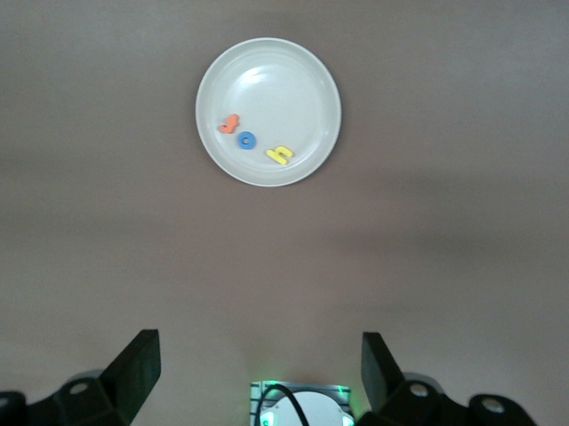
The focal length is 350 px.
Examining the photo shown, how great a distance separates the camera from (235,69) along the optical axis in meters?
0.465

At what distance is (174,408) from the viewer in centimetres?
70.1

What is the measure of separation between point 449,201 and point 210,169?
1.222ft

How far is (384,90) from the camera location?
0.479 meters

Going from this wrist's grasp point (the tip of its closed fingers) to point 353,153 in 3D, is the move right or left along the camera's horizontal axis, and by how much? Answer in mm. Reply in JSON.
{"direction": "right", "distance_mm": 110}

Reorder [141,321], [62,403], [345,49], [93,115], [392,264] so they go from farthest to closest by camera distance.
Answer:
[141,321] → [392,264] → [93,115] → [345,49] → [62,403]

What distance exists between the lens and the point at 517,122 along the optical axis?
48.9cm

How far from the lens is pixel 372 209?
21.26 inches

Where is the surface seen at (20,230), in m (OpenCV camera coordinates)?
(-0.444, 0.026, 0.567)

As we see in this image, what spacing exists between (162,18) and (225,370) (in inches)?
23.74

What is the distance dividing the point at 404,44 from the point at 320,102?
0.134 m

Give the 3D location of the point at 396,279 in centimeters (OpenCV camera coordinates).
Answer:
(18.5, 11.0, 58.2)

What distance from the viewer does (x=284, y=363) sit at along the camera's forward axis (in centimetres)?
65.2

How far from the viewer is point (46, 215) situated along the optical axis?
557 millimetres

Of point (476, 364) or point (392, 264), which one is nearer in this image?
point (392, 264)

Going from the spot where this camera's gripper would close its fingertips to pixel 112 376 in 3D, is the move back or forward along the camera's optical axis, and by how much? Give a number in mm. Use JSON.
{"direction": "back", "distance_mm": 50}

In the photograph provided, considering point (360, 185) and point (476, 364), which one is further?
point (476, 364)

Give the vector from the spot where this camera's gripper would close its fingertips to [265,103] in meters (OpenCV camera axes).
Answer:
(-0.019, -0.217, 0.321)

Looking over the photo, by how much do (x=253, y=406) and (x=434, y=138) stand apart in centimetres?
60.5

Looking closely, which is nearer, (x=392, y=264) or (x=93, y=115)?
(x=93, y=115)

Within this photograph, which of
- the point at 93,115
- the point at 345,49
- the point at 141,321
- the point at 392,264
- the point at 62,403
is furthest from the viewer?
the point at 141,321

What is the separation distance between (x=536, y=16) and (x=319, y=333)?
1.878ft

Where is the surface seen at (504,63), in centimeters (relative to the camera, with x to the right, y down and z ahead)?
(29.6, -20.6, 46.3)

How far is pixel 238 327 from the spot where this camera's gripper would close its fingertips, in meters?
0.490

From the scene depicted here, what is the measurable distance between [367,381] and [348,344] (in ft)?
1.738

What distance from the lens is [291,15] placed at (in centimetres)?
44.9

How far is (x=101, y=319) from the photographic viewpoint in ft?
2.056
